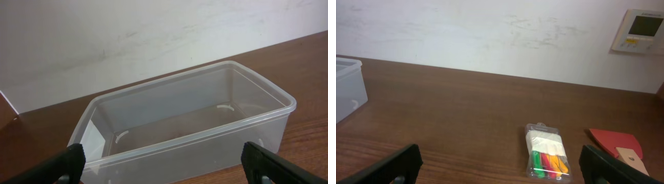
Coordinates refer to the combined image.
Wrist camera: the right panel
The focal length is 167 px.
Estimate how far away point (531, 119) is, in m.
0.406
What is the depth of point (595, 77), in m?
0.610
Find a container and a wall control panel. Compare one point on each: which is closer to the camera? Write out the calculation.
Container: pixel (346, 87), depth ≈ 32.8 cm
Wall control panel: pixel (639, 31), depth ≈ 51.3 cm
Comparison: 32.8 < 51.3
Closer: container
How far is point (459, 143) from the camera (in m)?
0.316
